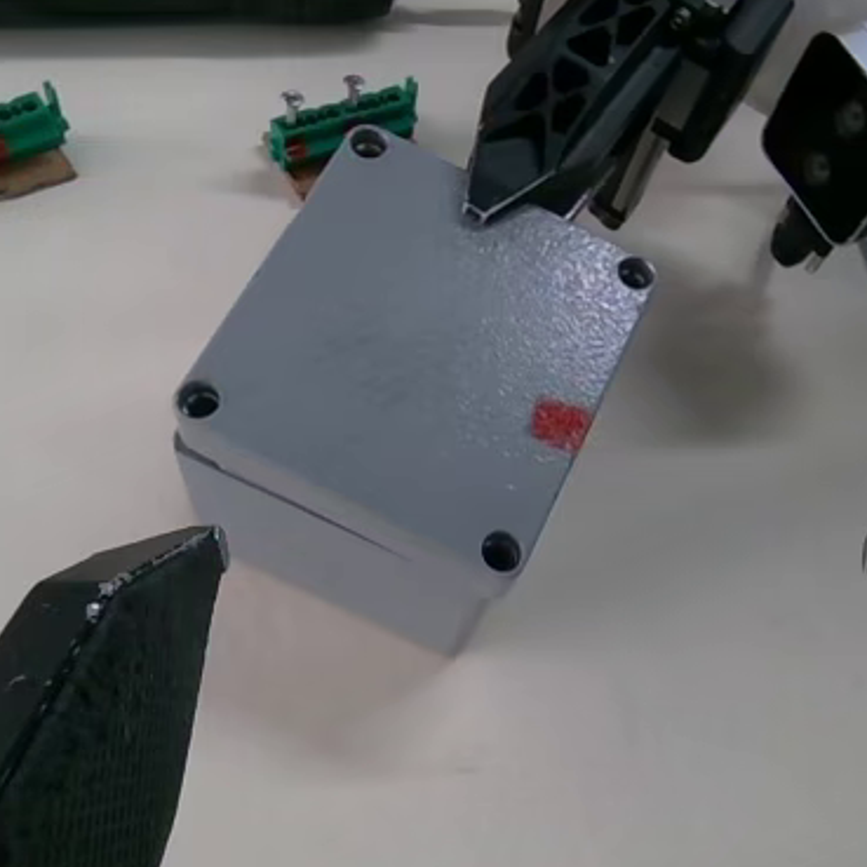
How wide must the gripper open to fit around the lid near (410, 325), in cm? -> 6.8 centimetres
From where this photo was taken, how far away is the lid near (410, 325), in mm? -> 175 millimetres
